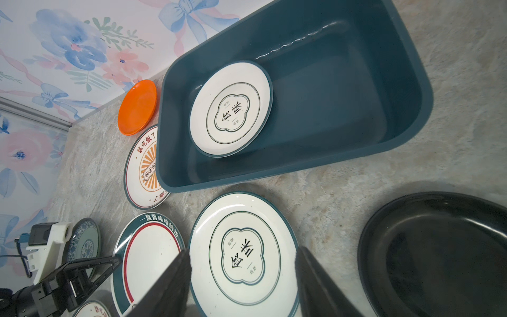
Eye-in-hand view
Q1. Is the plastic bin at (342, 96) positioned to the left or right of the gripper in this frame?
A1. Right

Q2. Along the gripper's pointing direction, would the plastic bin at (342, 96) lie beyond a 500 mm advance?
A2. No

Q3. What is the vertical displacement of the plastic bin at (342, 96) from the gripper axis in the gripper's frame (mm)?
A3. 48 mm up

